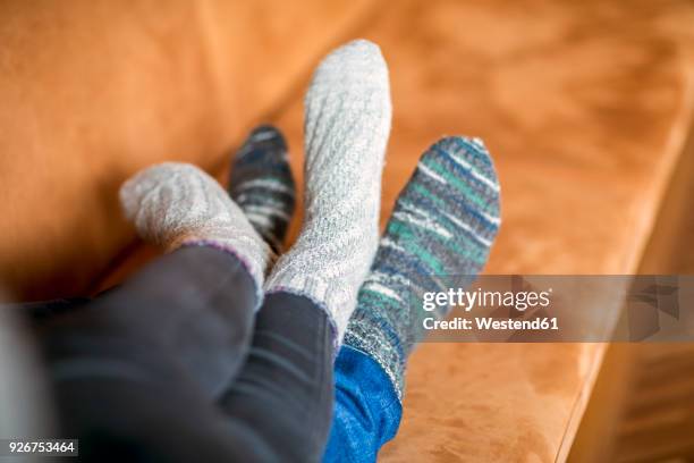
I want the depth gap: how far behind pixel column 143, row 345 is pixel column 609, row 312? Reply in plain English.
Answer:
Estimated 33.7 centimetres.
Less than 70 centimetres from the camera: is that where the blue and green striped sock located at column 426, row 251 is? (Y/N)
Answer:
N
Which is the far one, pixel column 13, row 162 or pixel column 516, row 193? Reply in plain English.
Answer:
Pixel column 516, row 193 is farther.
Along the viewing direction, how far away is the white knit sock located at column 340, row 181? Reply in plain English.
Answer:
About 105.9 centimetres from the camera.
